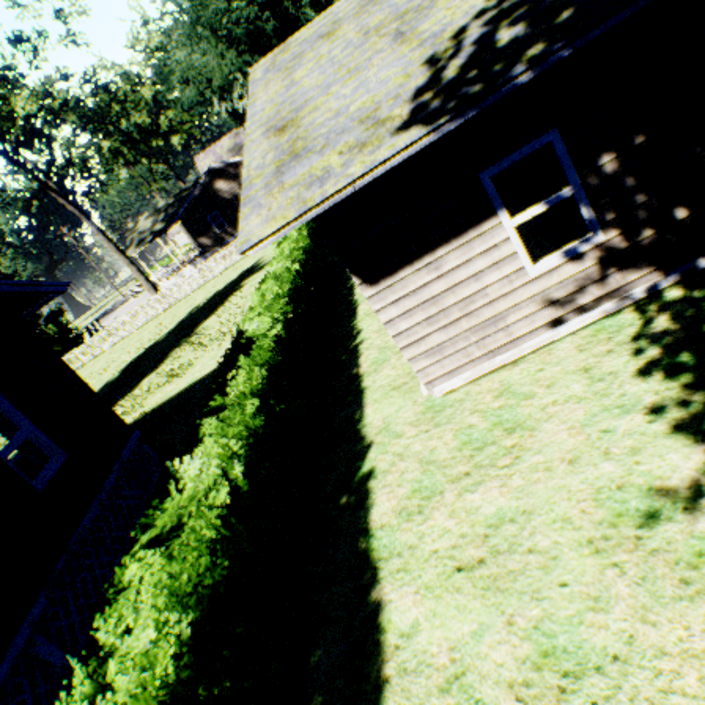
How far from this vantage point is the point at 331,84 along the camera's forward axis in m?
7.10

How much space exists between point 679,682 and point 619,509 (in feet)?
4.82

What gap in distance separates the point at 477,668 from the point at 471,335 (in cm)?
421

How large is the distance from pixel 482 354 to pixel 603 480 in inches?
109

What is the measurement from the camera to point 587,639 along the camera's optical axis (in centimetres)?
396

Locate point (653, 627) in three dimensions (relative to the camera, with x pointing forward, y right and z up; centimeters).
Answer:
(377, 225, -204)

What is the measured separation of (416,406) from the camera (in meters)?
7.95

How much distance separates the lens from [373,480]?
709 centimetres

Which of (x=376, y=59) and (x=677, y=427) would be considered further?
(x=376, y=59)

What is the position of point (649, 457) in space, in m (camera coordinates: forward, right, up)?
(4.90, 2.90, -1.02)

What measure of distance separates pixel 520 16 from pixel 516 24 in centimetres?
15

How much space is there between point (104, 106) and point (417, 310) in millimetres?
59483

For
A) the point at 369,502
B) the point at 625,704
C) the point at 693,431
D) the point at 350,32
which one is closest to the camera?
the point at 625,704

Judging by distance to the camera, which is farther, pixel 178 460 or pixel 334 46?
pixel 334 46

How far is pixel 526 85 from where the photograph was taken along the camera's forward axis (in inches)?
225

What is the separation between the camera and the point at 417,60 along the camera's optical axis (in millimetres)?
5922

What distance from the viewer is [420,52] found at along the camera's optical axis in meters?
6.01

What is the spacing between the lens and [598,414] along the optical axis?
224 inches

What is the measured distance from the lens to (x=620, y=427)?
5.37 meters

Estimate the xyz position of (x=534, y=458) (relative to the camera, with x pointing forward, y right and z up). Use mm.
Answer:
(5721, 2069, -1200)

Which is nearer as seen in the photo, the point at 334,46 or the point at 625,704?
the point at 625,704

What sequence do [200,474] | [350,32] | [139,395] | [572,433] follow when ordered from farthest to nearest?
1. [139,395]
2. [350,32]
3. [200,474]
4. [572,433]

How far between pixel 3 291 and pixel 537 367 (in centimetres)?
966
